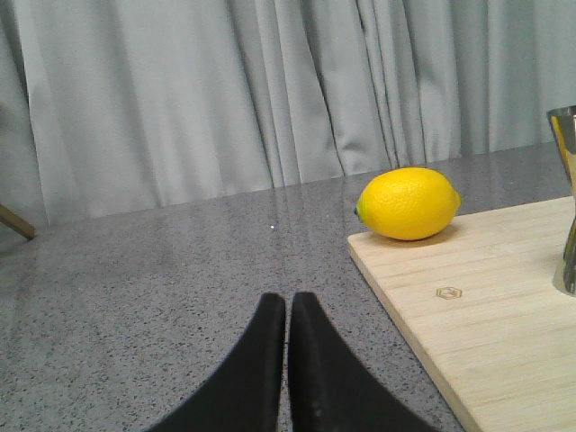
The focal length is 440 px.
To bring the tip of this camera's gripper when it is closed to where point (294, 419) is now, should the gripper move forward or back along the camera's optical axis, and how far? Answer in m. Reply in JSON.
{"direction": "back", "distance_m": 0.025}

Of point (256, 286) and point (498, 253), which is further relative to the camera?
point (256, 286)

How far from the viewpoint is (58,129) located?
67.8 centimetres

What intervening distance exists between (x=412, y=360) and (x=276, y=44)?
0.54 metres

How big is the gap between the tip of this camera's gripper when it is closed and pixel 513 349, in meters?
0.18

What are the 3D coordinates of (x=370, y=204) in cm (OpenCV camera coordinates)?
(7.2, 0.6, 38.8)

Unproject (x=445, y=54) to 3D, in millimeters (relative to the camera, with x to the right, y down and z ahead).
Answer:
(250, -229, 713)

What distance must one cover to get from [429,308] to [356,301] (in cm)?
6.8

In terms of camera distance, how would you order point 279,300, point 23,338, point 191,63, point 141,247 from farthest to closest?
point 191,63, point 141,247, point 23,338, point 279,300

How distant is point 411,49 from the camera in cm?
73.7

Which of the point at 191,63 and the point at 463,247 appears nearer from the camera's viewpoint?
the point at 463,247

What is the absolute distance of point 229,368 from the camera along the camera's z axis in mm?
78

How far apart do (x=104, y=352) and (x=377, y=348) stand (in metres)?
0.20

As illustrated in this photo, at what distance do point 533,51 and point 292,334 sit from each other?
0.82 m

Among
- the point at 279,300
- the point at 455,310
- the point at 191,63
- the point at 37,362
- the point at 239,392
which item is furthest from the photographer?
the point at 191,63

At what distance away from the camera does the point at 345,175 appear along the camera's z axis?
759 millimetres

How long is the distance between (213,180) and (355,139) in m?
0.25

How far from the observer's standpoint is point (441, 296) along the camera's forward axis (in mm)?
307

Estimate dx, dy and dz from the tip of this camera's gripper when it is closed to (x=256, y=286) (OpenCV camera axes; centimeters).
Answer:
(-2.8, 4.8, 28.6)

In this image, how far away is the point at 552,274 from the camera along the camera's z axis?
1.030 feet

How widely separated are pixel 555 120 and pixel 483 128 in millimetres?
535

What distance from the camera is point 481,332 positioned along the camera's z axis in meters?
0.26

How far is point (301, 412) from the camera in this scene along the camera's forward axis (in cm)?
8.2

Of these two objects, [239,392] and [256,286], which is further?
[256,286]

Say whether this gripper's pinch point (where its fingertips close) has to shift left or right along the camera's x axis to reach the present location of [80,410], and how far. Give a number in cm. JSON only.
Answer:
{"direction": "left", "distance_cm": 12.8}

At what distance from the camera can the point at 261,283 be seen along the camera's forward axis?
16.11 inches

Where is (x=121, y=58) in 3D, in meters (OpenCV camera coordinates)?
(-0.259, -0.216, 0.691)
